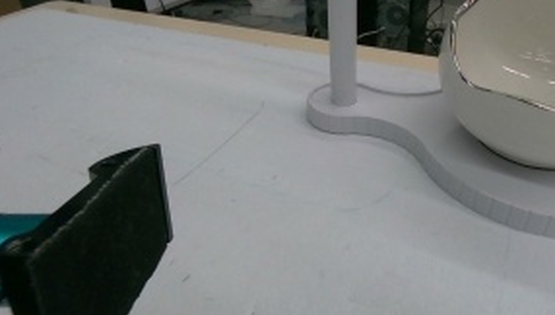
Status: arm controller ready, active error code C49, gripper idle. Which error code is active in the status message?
The active error code is C49.
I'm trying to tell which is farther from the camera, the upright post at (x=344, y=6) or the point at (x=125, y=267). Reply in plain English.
The upright post at (x=344, y=6) lies farther out.
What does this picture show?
A pale tabletop with a white bowl on a curvy-edged grey base with a post, and a dark gripper part reaching in from the left.
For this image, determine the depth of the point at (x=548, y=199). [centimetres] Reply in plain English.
22.2 cm from the camera.
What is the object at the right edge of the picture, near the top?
It is a white bowl with a shiny, wavy rim.
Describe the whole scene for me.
A light-coloured table fills most of the view, with a few thin marks on its surface. On the right, a white bowl rests on a grey base with a curved outline and a post standing on it, while a dark gripper part with a bit of teal shows at the lower left. Some dark equipment and cables can be seen beyond the table's far edge.
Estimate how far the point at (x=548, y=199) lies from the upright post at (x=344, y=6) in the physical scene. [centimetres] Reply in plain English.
About 17.4 cm apart.
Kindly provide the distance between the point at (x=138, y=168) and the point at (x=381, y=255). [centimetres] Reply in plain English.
approx 17.0 cm
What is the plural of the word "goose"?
Geese
